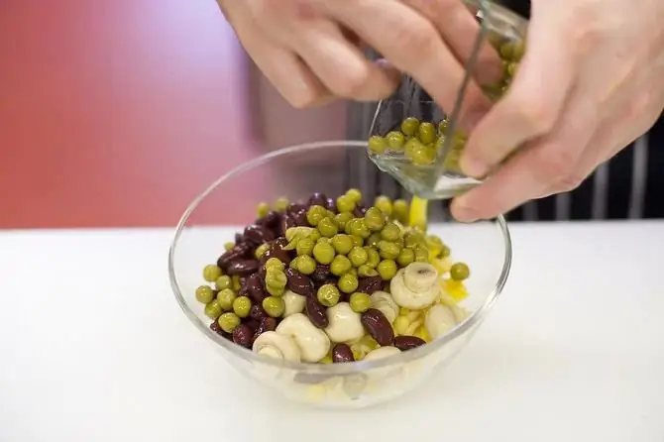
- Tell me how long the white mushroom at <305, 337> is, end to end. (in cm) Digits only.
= 2.4
